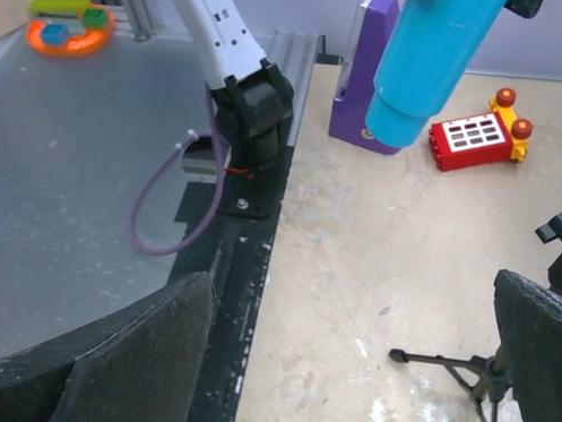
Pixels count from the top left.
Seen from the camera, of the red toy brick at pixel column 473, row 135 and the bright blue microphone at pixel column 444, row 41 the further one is the red toy brick.
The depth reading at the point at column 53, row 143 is 74.5 cm.
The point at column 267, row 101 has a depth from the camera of 57.6 cm.
